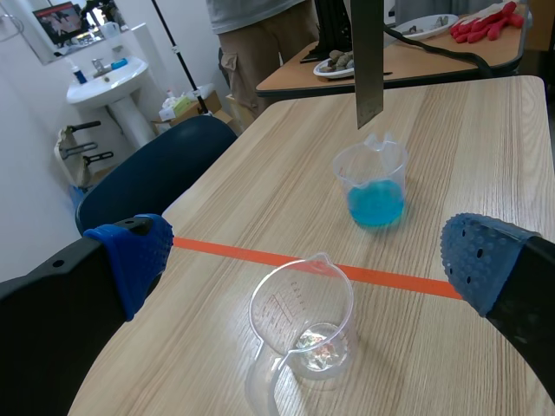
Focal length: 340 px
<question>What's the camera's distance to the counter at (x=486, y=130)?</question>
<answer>approximately 55 centimeters</answer>
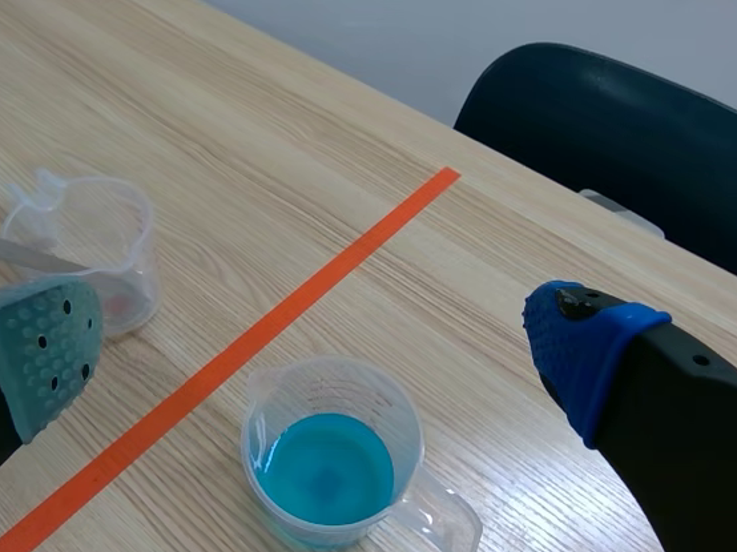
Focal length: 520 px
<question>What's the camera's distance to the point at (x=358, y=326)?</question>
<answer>approximately 41 centimeters</answer>
